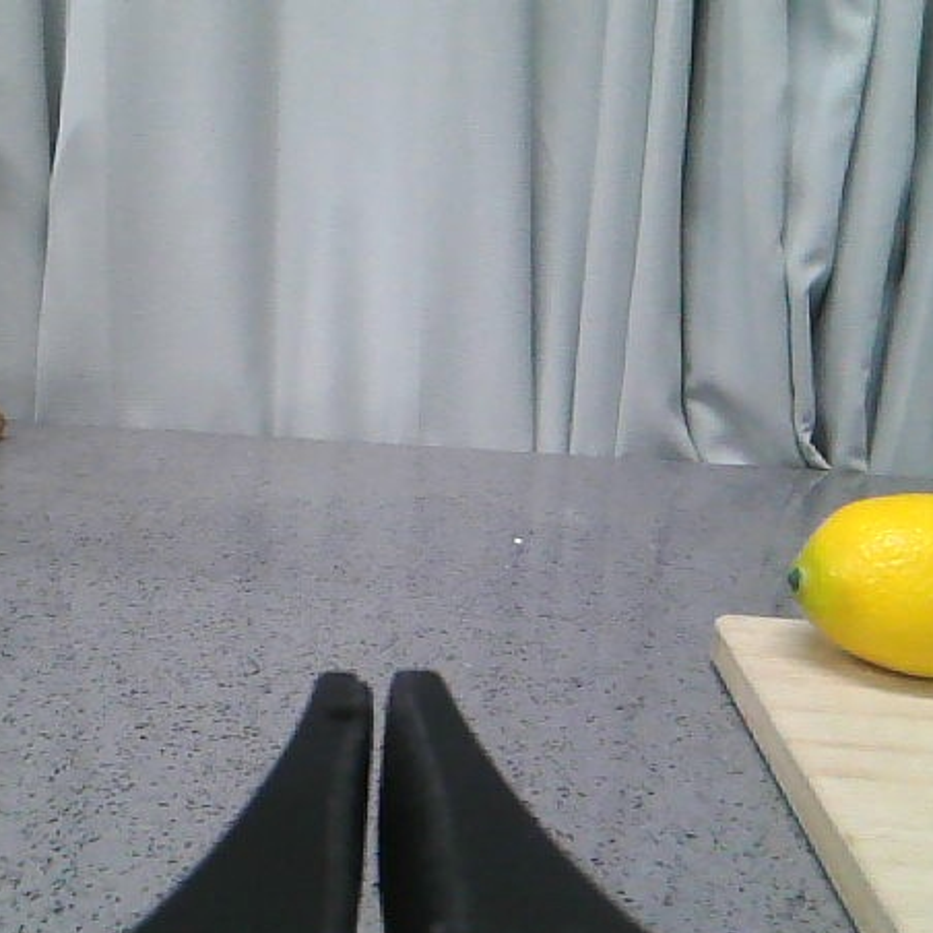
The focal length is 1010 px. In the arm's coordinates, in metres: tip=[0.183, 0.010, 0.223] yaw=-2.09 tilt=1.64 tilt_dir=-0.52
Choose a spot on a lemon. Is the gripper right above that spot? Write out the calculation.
Lemon: pixel (919, 578)
Spot straight below the gripper: below the image
Offset right in the image: about 0.186 m
Offset up in the image: about 0.211 m
Image right, in the arm's axes = (cos(yaw), sin(yaw)) = (cos(-2.09), sin(-2.09)) = (-0.496, -0.868)
Image up, in the arm's axes = (-sin(yaw), cos(yaw)) = (0.868, -0.496)
Move = offset right * image right + offset up * image up = 0.186 * (-0.496, -0.868) + 0.211 * (0.868, -0.496) = (0.091, -0.266) m
Goal = tip + move = (0.183, 0.010) + (0.091, -0.266) = (0.274, -0.256) m
Length of the move = sqrt(0.091^2 + (-0.266)^2) = 0.281 m
Lined up (within 0.02 m)? 0.281 >= 0.02, so no
